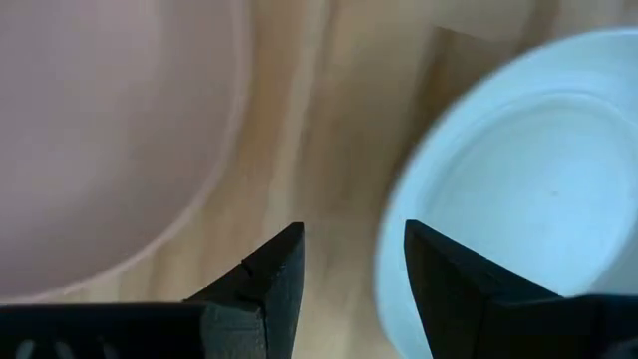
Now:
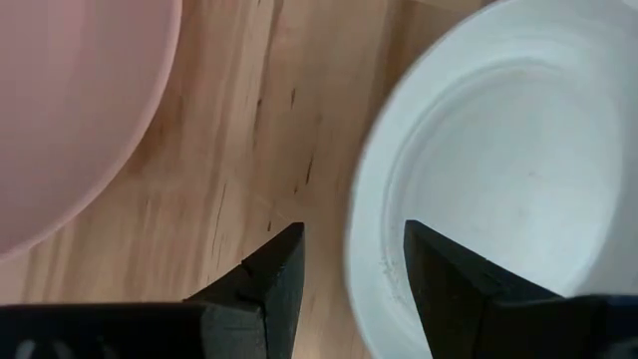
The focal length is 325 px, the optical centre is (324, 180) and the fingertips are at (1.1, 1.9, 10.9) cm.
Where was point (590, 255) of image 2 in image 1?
[603, 265]
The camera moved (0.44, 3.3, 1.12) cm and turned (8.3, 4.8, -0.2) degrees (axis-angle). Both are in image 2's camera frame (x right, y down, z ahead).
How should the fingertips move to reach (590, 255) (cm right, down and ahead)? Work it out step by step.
Same point in image 1: (603, 265)
Lens distortion: small
Without the rotation = (603, 265) rotated by (-8.3, -4.8, 0.2) degrees = (570, 311)
Disparity in y = 311 - 255 = 56 px
Pixels from centre = 311 - 180 = 131 px
Depth = (focal length * move down - pixels from centre * move ahead) / disparity = (325 * 3.3 - 131 * 1.12) / 56 = (1072.5 - 146.72) / 56 = 925.78 / 56 = 16.5 cm
Right of the camera ≈ 13.7 cm
Down from the camera ≈ 3.9 cm
From the fingertips = (right, down, depth) - fingertips = (13.7, 3.9, 16.5) - (1.1, 1.9, 10.9) = (12.6, 2.0, 5.6) cm
Between the fingers? no
